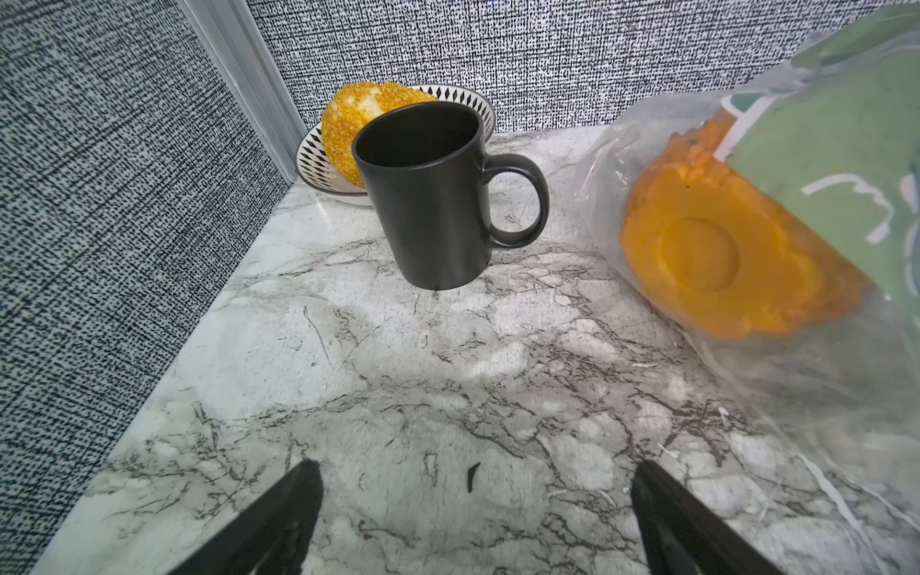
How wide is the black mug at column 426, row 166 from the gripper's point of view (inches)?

Maybe 3.8 in.

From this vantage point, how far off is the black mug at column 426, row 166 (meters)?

The black mug at column 426, row 166 sits about 0.177 m away.

